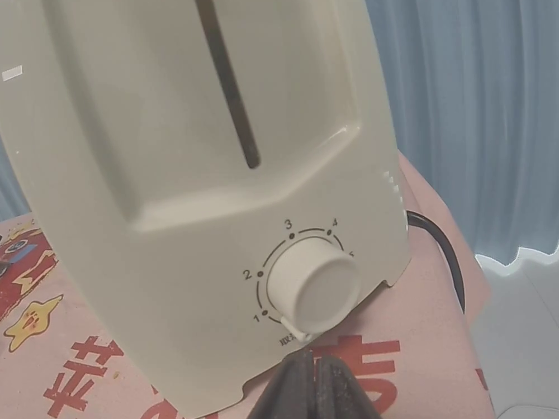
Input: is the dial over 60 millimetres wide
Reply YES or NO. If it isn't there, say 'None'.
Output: NO
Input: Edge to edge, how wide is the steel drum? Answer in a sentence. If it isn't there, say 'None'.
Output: None
